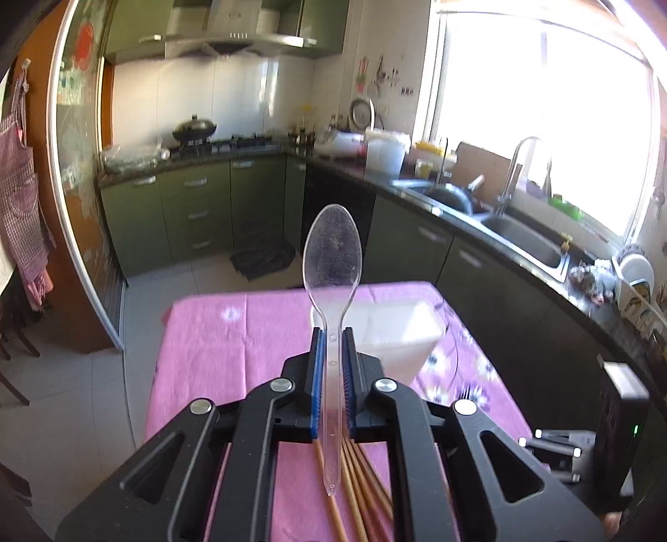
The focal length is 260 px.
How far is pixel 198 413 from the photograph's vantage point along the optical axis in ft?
0.20

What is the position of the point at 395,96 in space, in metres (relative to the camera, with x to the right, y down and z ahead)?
(0.425, -1.168, 1.367)

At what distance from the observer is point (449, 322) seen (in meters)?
0.50

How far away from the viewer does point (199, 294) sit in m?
1.49

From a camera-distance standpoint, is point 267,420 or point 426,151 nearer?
point 267,420

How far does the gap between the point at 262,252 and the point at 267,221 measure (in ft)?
0.81

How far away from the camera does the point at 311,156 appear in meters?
1.45

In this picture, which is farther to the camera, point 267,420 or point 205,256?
point 205,256

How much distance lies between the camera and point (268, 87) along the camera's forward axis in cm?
169.3

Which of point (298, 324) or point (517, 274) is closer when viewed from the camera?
point (298, 324)

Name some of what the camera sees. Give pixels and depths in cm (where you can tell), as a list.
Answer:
- holder (400, 334): 25.5 cm
- clear plastic spoon (332, 259)
- pink tablecloth (217, 346): 39.0 cm
- dark kitchen counter (354, 171): 119.1 cm

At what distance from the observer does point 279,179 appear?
1.69m

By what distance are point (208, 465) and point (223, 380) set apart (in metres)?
0.34

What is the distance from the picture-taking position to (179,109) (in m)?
1.39

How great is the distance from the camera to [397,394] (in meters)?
0.07

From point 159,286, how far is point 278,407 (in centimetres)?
182.9

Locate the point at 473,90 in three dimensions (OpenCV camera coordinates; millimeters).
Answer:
(838, -1077, 1048)

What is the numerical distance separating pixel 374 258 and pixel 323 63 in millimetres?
1842
